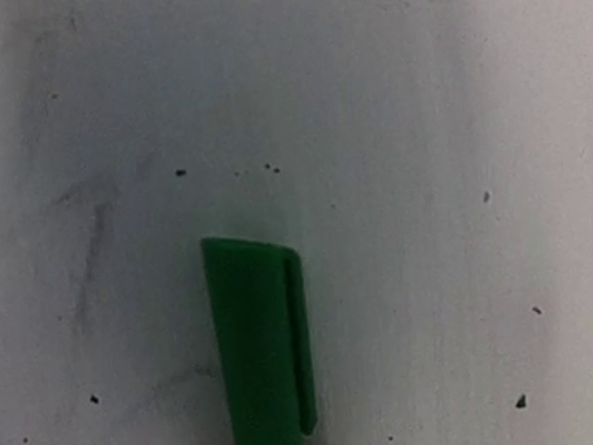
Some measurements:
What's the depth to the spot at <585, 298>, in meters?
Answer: 0.101 meters
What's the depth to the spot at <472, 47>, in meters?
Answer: 0.094 meters
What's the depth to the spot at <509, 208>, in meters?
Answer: 0.097 meters
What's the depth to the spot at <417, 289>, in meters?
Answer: 0.097 meters
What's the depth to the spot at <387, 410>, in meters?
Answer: 0.099 meters
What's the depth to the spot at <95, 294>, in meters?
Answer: 0.092 meters
